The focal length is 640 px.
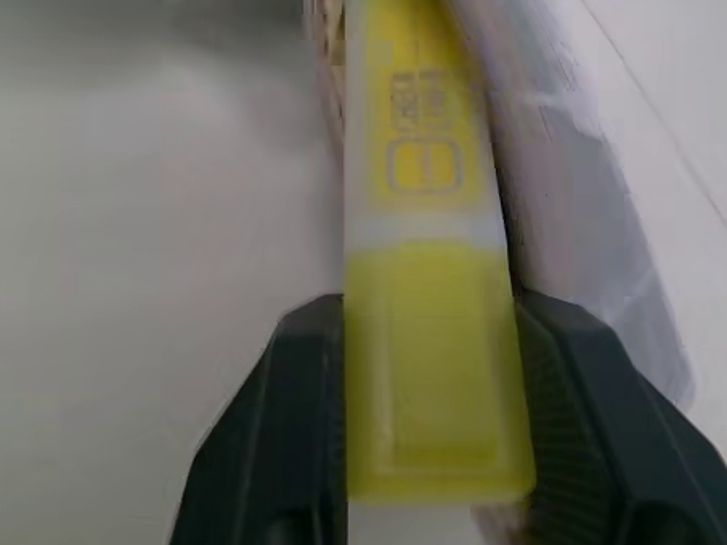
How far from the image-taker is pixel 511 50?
0.101 metres

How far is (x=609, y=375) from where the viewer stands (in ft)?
0.228

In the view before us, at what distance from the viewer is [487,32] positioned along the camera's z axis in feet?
0.334

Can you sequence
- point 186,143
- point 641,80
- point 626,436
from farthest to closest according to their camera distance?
point 641,80, point 186,143, point 626,436

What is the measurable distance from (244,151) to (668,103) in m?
0.226

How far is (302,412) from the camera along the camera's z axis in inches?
2.64

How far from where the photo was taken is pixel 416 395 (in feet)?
0.268

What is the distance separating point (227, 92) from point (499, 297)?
0.099 metres

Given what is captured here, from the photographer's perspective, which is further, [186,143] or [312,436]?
[186,143]

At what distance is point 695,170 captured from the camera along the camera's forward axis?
275 millimetres

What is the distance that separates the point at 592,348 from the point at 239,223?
0.090 m

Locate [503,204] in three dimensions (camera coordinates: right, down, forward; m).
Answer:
(0.022, -0.011, 0.101)

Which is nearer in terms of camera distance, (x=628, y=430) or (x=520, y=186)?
(x=628, y=430)

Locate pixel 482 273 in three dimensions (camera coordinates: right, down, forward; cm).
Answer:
(1.7, 0.0, 9.0)

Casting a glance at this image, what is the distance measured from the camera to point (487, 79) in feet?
0.337

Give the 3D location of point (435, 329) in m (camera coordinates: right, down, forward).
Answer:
(0.010, 0.008, 0.086)

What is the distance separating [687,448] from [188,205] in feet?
0.352

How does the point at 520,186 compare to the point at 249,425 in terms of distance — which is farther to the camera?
the point at 520,186

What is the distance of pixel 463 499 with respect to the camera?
7.8 cm

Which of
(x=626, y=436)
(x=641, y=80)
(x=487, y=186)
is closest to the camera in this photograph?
(x=626, y=436)

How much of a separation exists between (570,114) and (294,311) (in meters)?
0.053

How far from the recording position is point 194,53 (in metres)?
0.157

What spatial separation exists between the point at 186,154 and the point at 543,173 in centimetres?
8.2
